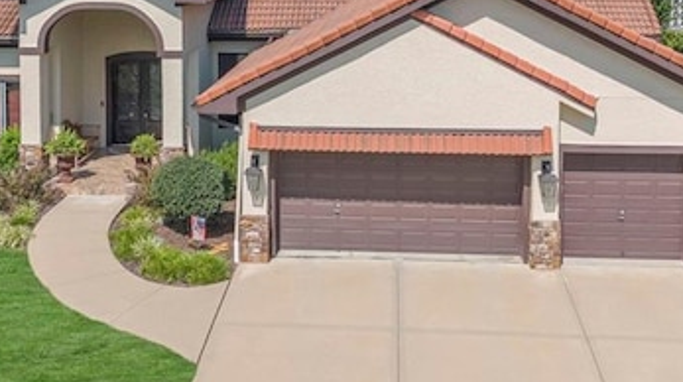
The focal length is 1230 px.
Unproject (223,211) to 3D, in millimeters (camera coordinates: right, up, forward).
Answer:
(-2179, -383, 22666)

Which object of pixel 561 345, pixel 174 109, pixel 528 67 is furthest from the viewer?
pixel 174 109

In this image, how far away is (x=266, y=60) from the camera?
2151 cm

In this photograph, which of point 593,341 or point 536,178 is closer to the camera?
point 593,341

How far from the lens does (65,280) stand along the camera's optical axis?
19.3m

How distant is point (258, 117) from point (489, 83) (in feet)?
12.4

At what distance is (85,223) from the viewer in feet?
73.0

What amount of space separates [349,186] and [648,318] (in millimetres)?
5444

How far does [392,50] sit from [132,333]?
646cm

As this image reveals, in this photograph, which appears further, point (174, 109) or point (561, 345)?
point (174, 109)

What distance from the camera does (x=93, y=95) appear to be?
2800 cm

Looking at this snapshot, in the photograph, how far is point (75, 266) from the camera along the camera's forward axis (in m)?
19.9

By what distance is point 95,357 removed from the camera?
16052 millimetres

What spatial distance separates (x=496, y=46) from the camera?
67.7 ft

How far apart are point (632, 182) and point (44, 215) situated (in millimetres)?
10548

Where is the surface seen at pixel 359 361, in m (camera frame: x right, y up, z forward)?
(0.22, -2.20, 16.05)

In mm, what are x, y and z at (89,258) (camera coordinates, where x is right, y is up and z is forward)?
(-4189, -1135, 20297)

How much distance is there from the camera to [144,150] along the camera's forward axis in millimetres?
25000

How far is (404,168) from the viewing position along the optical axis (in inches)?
817

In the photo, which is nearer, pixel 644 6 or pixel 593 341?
pixel 593 341

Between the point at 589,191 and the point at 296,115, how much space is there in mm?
4993

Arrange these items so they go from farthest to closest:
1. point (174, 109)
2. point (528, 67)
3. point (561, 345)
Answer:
point (174, 109), point (528, 67), point (561, 345)

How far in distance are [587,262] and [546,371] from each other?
517 cm
